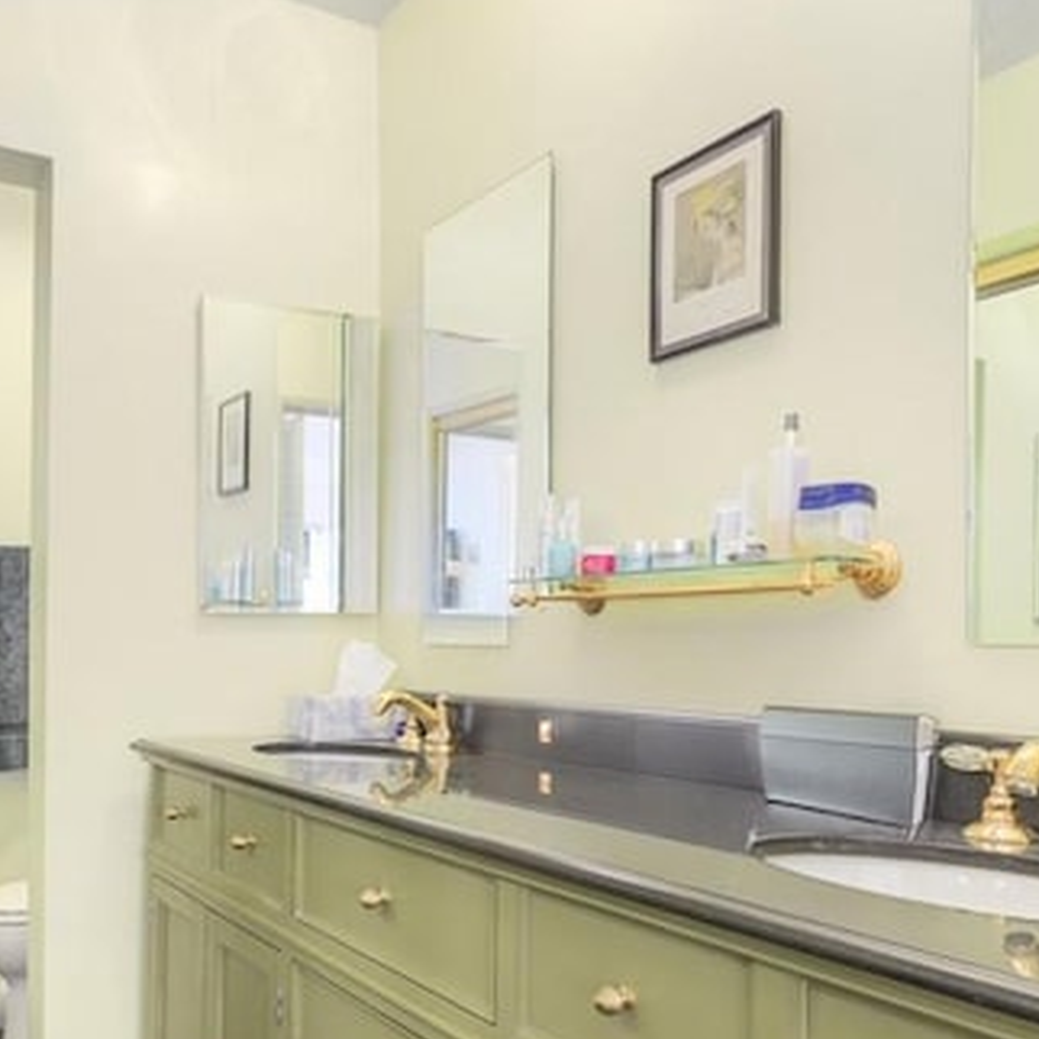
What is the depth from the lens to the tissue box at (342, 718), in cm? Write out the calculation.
Edge pixels: (286, 723), (399, 723)
True span across the view ~ 24.0 cm
Span in the image = 399 - 286 = 113 px
Focal length ~ 1030 px
Depth = focal length * true span / span in the image = 1030 * 24.0 / 113 = 218.8 cm
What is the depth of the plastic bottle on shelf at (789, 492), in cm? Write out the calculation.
Edge pixels: (792, 411), (780, 557)
True span across the view ~ 20.3 cm
Span in the image = sqrt((792 - 780)**2 + (557 - 411)**2) = 146 px
Depth = focal length * true span / span in the image = 1030 * 20.3 / 146 = 143.2 cm
